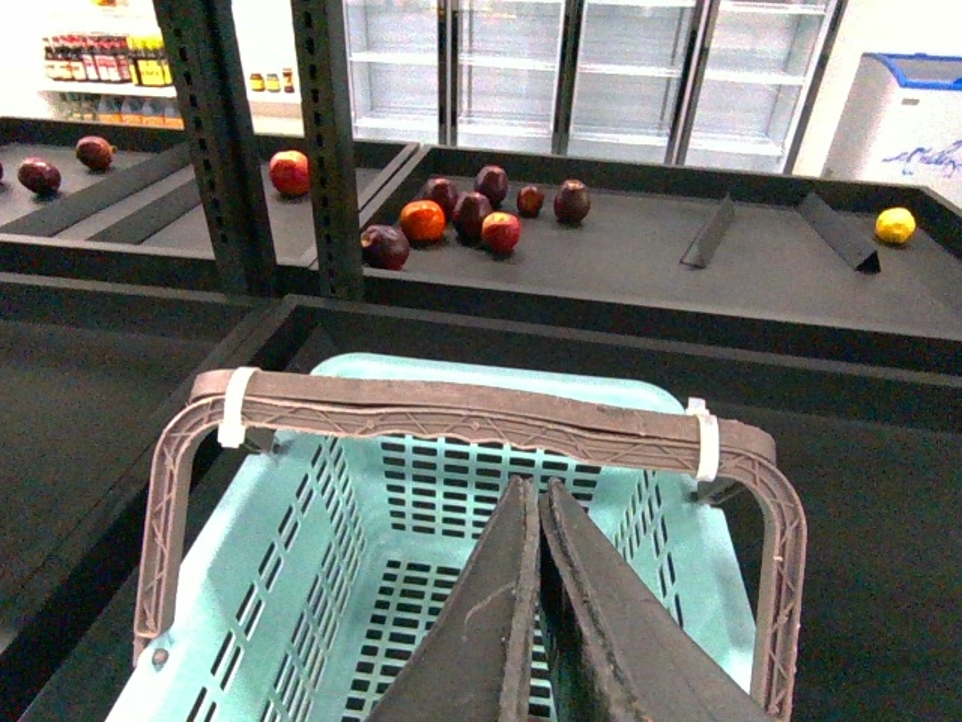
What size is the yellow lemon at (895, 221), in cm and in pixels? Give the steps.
Actual size ~ 7.6 cm
Edge pixels: (895, 208), (895, 245)
Size in the image = 245 - 208 = 37 px
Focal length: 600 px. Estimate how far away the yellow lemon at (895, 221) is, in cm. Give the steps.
Distance = focal length * actual size / size in the image = 600 * 7.6 / 37 = 123.2 cm
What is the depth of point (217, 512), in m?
0.33
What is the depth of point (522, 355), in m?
0.78
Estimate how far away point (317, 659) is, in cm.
43.3
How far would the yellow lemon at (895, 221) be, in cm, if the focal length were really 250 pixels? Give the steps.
Distance = focal length * actual size / size in the image = 250 * 7.6 / 37 = 51.4 cm
